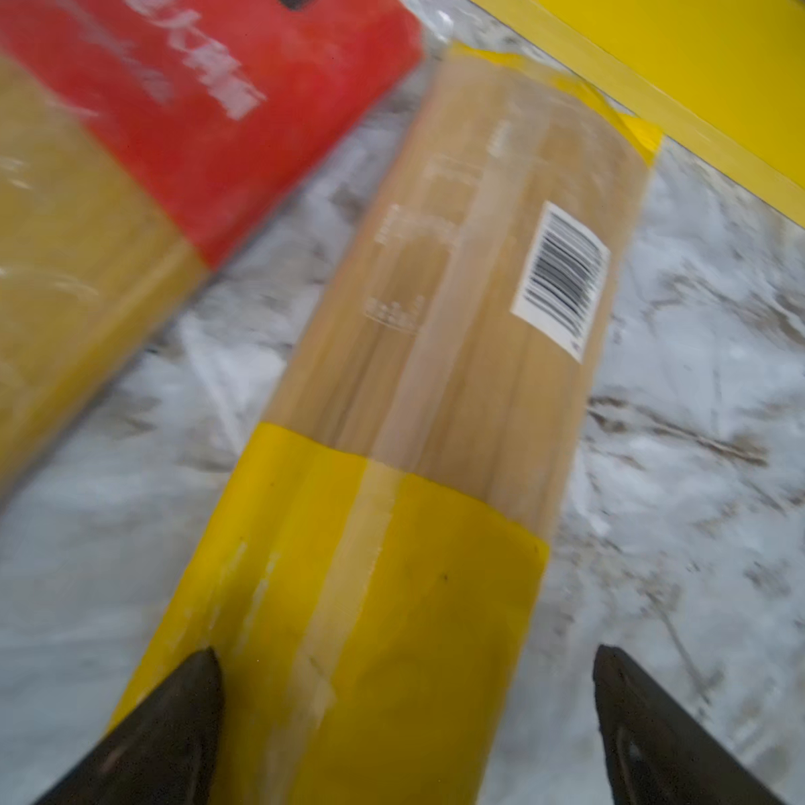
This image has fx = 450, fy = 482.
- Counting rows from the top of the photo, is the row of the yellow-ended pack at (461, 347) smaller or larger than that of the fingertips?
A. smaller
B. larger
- A
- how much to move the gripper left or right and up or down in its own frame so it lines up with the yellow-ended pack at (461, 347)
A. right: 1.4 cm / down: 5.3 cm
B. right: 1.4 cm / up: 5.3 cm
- B
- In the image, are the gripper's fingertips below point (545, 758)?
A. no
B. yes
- A
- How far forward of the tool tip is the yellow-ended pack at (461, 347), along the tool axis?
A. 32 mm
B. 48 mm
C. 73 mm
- B
